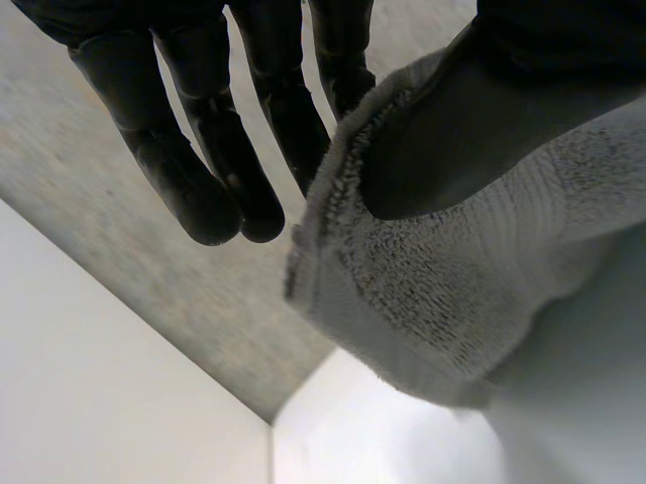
I need the actual distance from point column 90, row 245 to point column 38, row 72, not the on-screen one. In centimeters, please. 28.1 cm
I need the actual distance from point column 352, row 455 to point column 69, row 448, not the on-screen one. In centimeters, please. 29.6 cm
I need the actual distance from point column 21, row 429 to point column 201, row 328, not the on-screen one. In centimeters, please. 32.2 cm
Judging by depth only, is point column 109, row 184 nearer to the viewer than point column 21, row 429? True or false? false
Which of point column 69, row 448 and point column 38, row 72 is the camera farther from? point column 38, row 72
the depth at point column 201, row 328 in centimeters? 68.8 cm
distance from camera to point column 352, row 455 in centimeters? 44.9 cm
Guess how far point column 90, row 245 is from the lens. In centimeters, please. 65.0 cm
